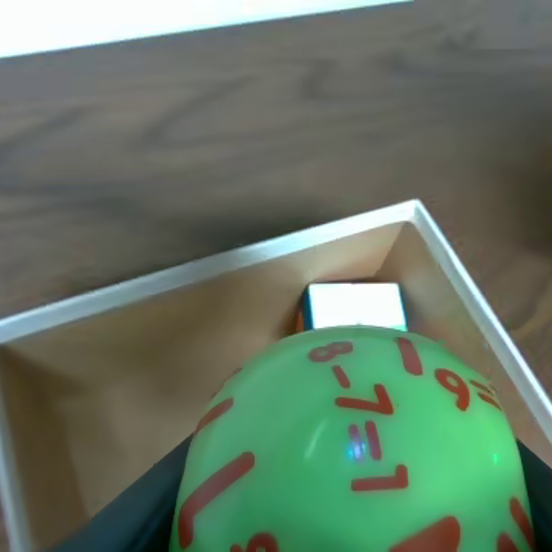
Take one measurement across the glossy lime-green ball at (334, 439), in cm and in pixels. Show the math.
Physical span ≈ 4.9 cm
Edges: (193, 439), (514, 439)
Span in the image = 514 - 193 = 321 px
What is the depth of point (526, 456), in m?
0.078
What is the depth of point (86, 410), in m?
0.255
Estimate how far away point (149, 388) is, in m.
0.267
